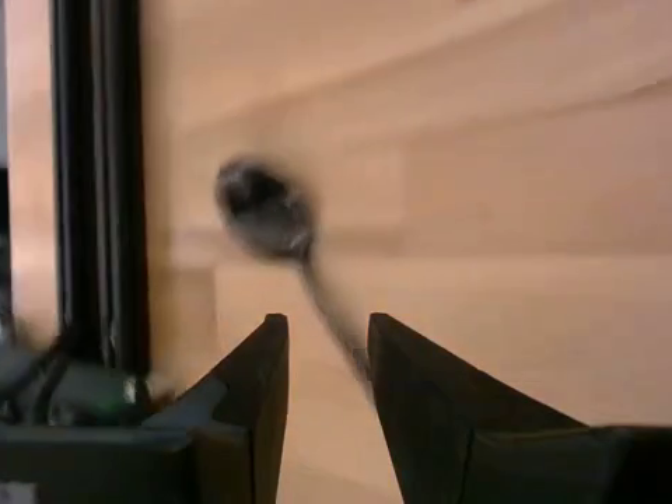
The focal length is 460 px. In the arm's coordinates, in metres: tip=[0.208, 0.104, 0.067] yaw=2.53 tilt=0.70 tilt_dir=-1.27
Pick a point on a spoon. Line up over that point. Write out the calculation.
Spoon: pixel (279, 226)
Spot straight below the gripper: (434, 312)
Gap right in the picture ≈ -0.076 m
Gap up in the picture ≈ 0.042 m
Picture right, in the arm's axes = (cos(yaw), sin(yaw)) = (cos(2.53), sin(2.53)) = (-0.819, 0.574)
Picture up, in the arm's axes = (-sin(yaw), cos(yaw)) = (-0.574, -0.819)
Move = gap right * picture right + gap up * picture up = -0.076 * (-0.819, 0.574) + 0.042 * (-0.574, -0.819) = (0.038, -0.078) m
Target = tip + move = (0.208, 0.104) + (0.038, -0.078) = (0.246, 0.026) m
Distance to move = sqrt(0.038^2 + (-0.078)^2) = 0.087 m
Lined up before the move (within 0.02 m)? 0.087 >= 0.02, so no
